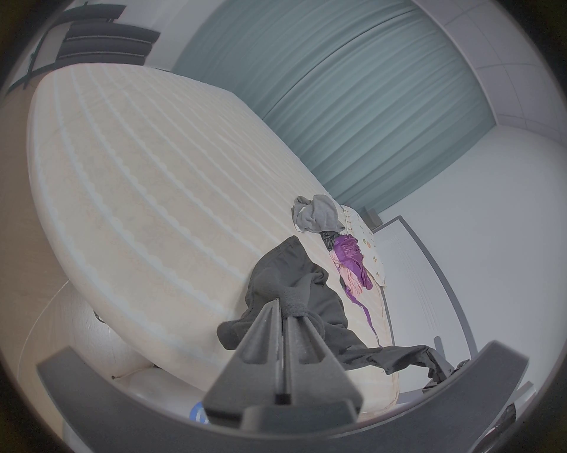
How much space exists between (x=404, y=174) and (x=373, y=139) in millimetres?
531

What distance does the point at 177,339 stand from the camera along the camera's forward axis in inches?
5.86

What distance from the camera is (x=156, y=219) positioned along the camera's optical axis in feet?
0.69

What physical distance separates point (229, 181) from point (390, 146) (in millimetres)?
1674

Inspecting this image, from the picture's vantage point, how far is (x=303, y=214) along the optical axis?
0.53 metres

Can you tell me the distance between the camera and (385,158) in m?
1.35

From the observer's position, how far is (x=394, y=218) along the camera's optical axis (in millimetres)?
1365

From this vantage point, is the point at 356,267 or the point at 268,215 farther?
the point at 356,267

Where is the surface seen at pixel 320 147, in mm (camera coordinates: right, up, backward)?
(390, 829, -1460)

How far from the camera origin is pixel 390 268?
3.347 feet

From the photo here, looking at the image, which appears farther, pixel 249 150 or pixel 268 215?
pixel 249 150

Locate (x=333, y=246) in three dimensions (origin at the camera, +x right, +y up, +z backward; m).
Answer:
(0.222, -0.089, -0.647)

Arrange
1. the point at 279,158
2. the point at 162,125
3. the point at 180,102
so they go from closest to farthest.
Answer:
1. the point at 162,125
2. the point at 180,102
3. the point at 279,158

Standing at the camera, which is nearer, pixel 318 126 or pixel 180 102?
pixel 180 102

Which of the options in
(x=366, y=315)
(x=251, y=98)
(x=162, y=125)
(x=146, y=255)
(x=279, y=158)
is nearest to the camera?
(x=146, y=255)

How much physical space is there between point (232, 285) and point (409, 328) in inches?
39.74

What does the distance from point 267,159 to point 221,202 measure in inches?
18.26

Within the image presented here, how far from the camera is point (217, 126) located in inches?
20.66

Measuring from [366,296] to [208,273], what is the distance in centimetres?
78.5

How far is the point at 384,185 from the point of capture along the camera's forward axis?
1494mm

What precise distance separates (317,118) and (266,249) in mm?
1527

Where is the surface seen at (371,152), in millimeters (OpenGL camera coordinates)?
(911, 763, -1358)

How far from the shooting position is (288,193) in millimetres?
652
